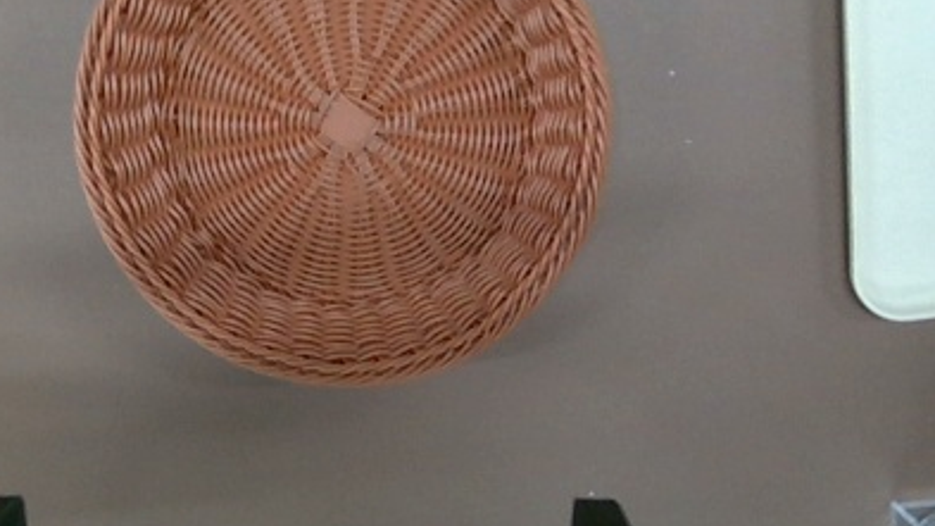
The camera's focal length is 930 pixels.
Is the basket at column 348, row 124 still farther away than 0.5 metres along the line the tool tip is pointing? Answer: No
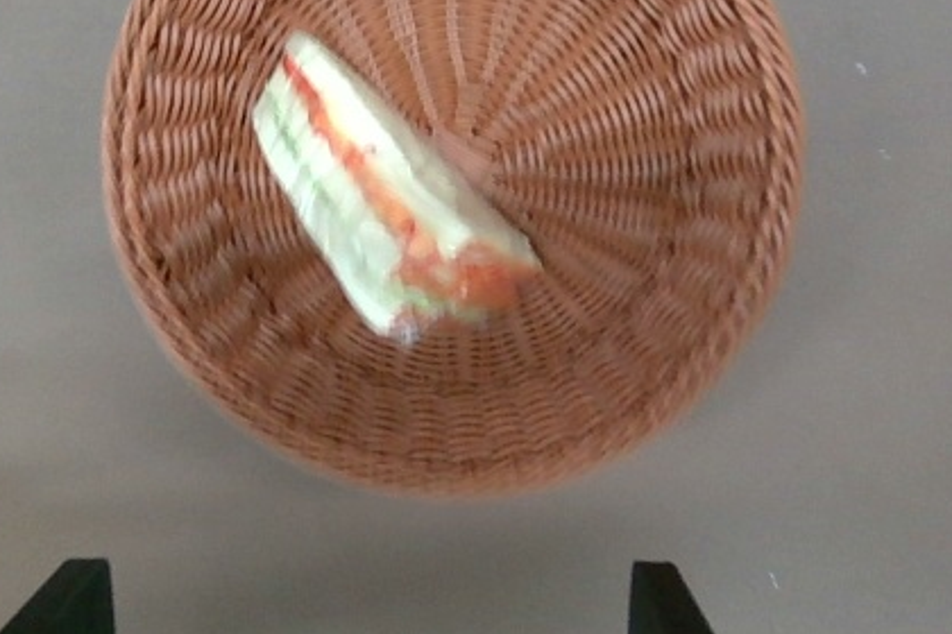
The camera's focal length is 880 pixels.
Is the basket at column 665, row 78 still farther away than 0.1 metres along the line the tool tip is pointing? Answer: Yes
